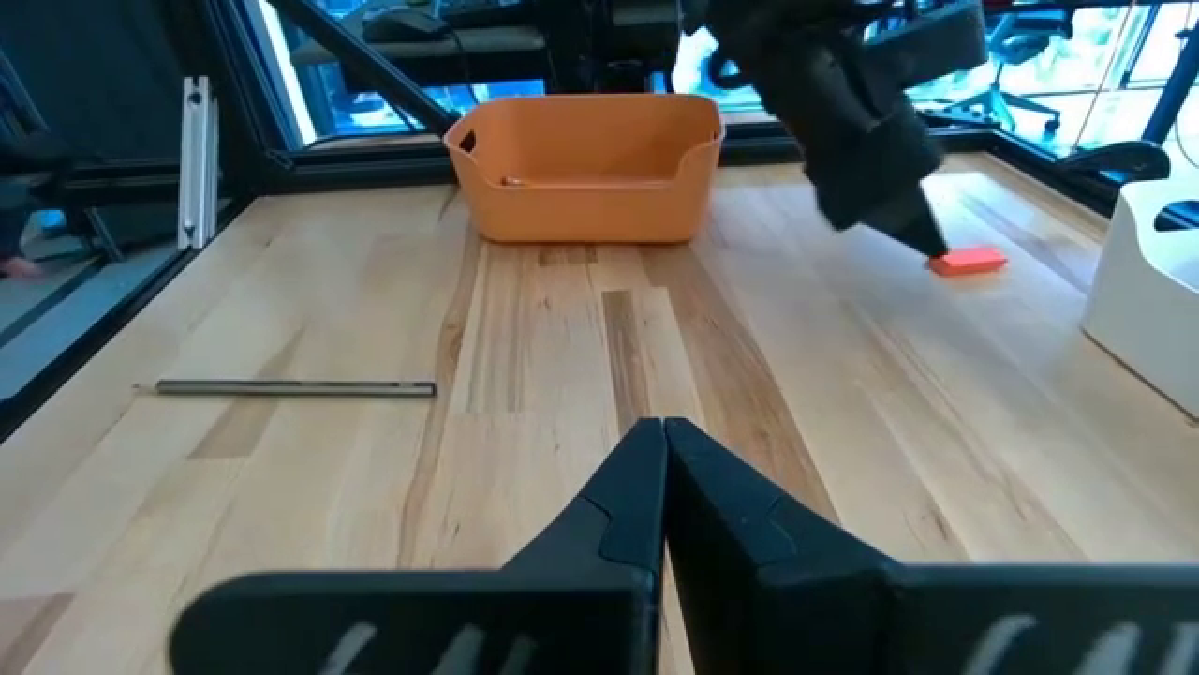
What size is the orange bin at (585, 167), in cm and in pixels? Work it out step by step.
Actual size ≈ 18.2 cm
Edge pixels: (456, 167), (714, 167)
Size in pixels = 714 − 456 = 258 px
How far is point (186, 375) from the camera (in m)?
0.35
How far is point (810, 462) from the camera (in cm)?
28.2
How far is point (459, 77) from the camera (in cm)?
87.5
